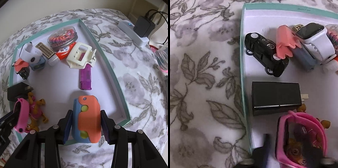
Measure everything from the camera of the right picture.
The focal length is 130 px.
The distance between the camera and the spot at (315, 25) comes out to 13 centimetres.
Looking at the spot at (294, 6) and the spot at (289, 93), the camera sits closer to the spot at (289, 93).
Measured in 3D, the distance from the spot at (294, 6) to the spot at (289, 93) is 18 centimetres.
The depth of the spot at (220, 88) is 17 centimetres.
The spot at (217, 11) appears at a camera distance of 23 centimetres.
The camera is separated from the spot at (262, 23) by 22 centimetres.
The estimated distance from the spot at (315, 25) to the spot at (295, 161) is 16 centimetres.
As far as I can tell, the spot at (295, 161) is 11 centimetres from the camera.
